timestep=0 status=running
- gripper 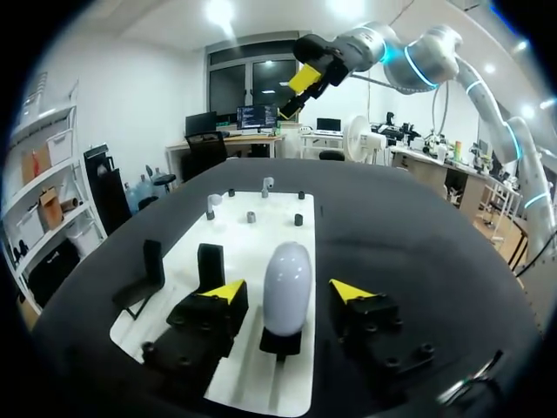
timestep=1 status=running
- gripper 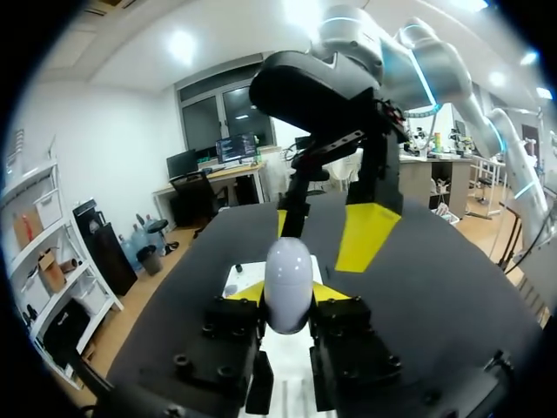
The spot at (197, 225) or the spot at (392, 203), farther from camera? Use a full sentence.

Between the spot at (197, 225) and the spot at (392, 203), the object deeper in the scene is the spot at (197, 225).

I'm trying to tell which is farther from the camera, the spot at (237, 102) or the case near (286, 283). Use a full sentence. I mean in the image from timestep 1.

For the spot at (237, 102) versus the case near (286, 283), the deeper object is the spot at (237, 102).

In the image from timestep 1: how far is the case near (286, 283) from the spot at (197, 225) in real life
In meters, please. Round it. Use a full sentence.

The case near (286, 283) lies at a distance from the spot at (197, 225) of about 2.92 metres.

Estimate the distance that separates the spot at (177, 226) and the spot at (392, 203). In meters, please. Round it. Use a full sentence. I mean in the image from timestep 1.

The spot at (177, 226) and the spot at (392, 203) are 3.25 metres apart.

